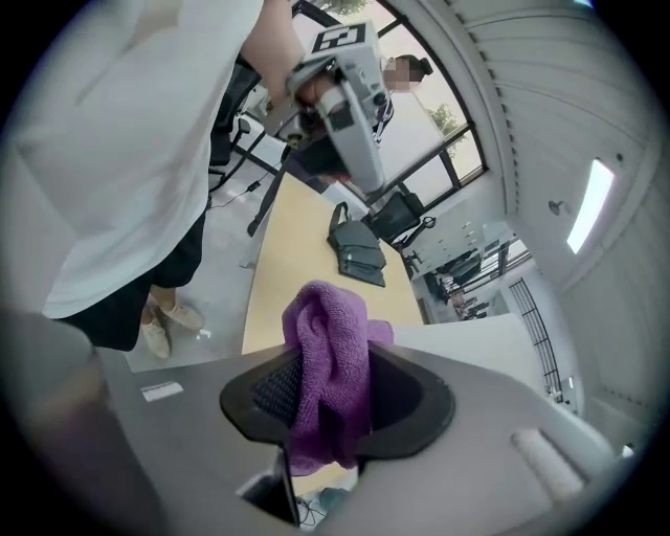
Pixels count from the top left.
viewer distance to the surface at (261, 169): 171.4 centimetres.
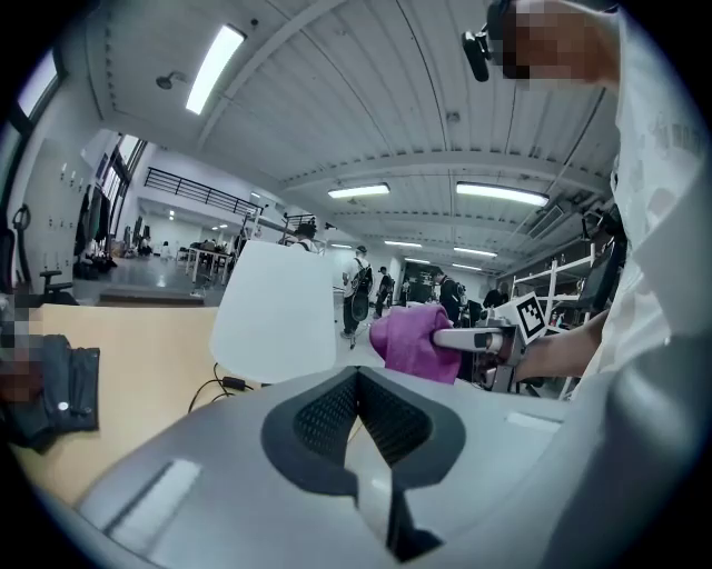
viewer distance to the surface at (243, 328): 20.9 centimetres.
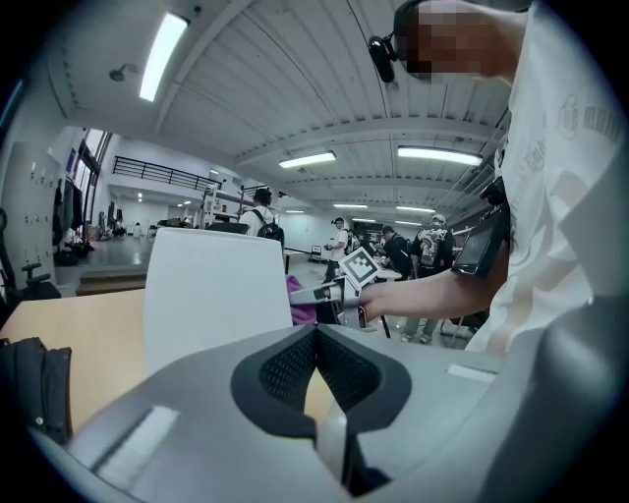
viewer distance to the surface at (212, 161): 263.4 centimetres.
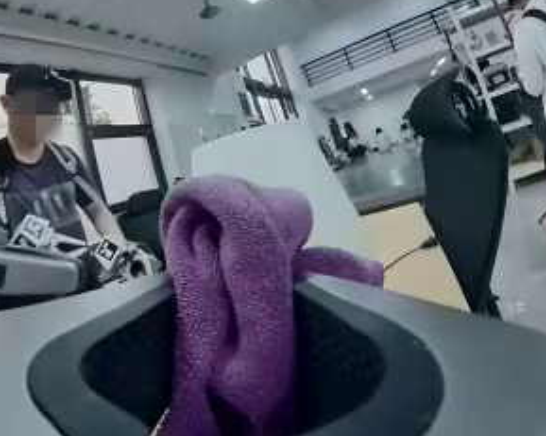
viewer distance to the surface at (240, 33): 319.9 centimetres.
